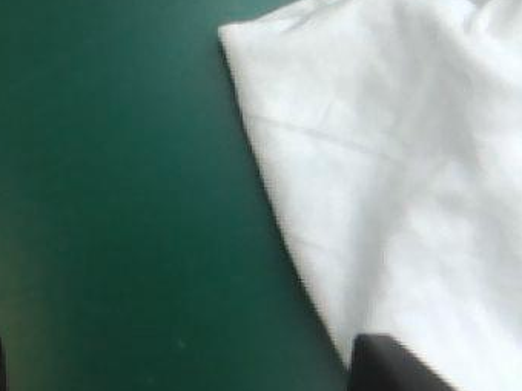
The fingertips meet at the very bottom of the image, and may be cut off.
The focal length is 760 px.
Is the cloth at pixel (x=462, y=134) left or right of the gripper, and by how much (mm)? 76 to the right
Homework: in the wrist camera image, how far above or below the gripper axis is the cloth (mm)? 14 up
What forward distance along the approach axis separates the fingertips from the cloth (mm)? Just the number. 94
